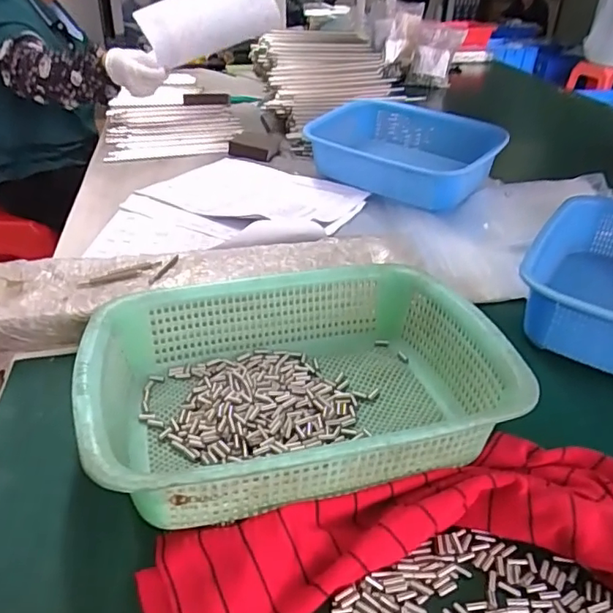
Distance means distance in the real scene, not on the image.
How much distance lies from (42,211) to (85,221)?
2.184ft

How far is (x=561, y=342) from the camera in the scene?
1.711ft

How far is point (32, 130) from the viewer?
3.953 feet

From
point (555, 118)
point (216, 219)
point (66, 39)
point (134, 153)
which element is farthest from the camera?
point (555, 118)

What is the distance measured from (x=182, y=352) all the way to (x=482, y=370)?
253 millimetres

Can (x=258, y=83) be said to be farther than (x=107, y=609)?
Yes

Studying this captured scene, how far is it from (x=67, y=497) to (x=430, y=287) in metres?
0.33

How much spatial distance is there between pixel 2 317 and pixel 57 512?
0.20m

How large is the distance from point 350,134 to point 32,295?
2.166 ft

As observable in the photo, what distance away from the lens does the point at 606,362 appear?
20.10 inches

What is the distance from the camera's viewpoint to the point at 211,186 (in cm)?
85.7

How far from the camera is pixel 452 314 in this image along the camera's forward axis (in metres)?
0.46

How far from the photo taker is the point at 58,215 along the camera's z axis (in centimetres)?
131.4

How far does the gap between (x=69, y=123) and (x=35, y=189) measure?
0.563 ft

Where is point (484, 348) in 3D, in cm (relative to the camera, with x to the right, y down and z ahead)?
(13.4, 3.2, 41.7)

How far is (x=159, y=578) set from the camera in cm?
32.8

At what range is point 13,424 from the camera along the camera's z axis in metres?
0.43

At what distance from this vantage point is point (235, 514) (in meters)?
0.35

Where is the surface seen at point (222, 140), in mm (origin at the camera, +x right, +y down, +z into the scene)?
(-159, -317, 1055)

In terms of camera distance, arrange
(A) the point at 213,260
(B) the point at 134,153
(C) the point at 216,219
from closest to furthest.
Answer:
(A) the point at 213,260 < (C) the point at 216,219 < (B) the point at 134,153

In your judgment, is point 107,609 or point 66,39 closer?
point 107,609

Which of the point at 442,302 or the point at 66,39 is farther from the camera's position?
the point at 66,39

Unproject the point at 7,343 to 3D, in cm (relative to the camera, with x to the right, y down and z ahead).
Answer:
(-26.8, 3.3, 49.7)
